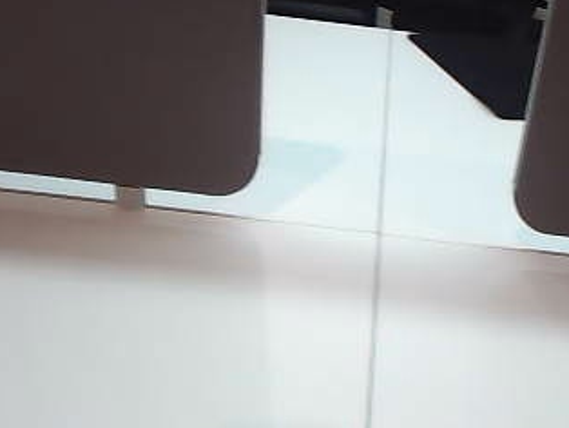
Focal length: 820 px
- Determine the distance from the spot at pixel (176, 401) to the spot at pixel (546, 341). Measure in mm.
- 249 mm
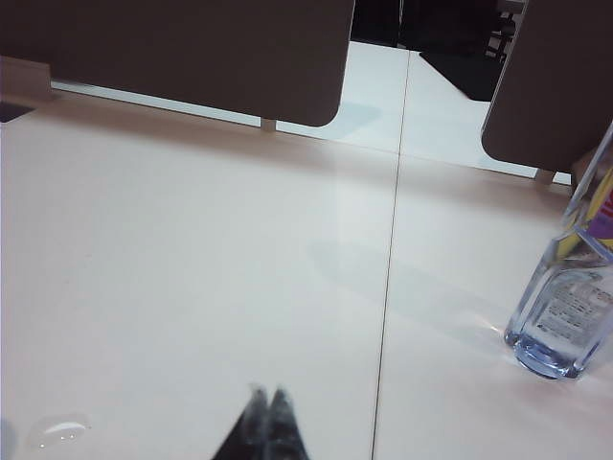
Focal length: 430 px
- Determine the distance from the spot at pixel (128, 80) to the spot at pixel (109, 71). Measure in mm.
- 30 mm
